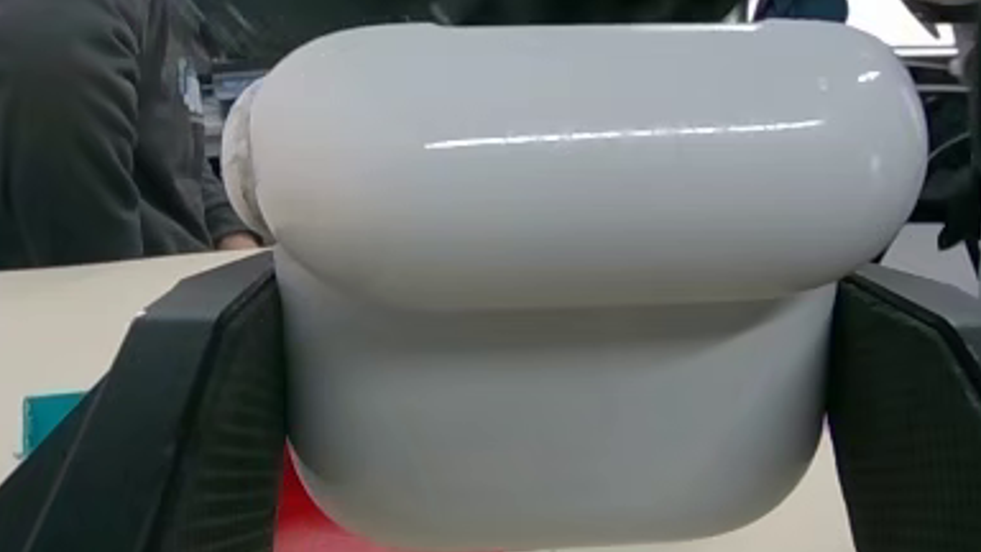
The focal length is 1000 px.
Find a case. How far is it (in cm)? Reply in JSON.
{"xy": [565, 272], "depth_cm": 7.9}
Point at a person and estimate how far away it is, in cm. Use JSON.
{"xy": [93, 42], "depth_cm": 85.4}
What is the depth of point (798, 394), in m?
0.090
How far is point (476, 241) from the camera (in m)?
0.077
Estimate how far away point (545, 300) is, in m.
0.082
